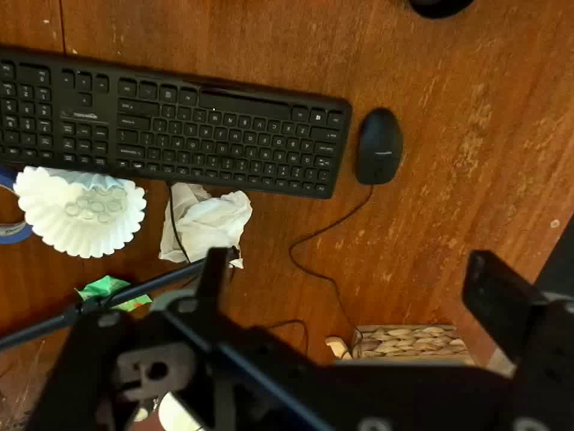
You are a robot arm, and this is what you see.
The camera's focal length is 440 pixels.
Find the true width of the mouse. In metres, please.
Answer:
About 0.062 m
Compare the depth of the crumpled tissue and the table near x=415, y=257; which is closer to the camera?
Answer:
The crumpled tissue
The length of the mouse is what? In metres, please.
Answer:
About 0.106 m
